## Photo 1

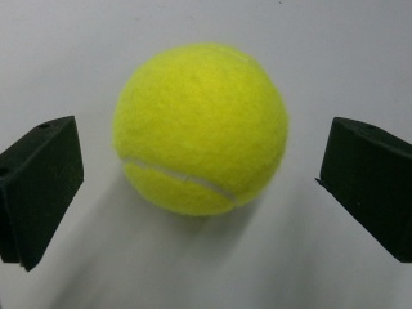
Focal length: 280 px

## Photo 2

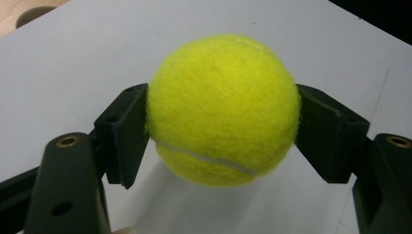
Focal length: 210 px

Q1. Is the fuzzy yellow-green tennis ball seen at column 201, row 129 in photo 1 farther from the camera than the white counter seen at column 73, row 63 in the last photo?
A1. No

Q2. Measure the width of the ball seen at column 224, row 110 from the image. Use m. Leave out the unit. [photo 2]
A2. 0.069

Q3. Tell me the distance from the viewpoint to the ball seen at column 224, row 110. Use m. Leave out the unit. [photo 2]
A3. 0.082

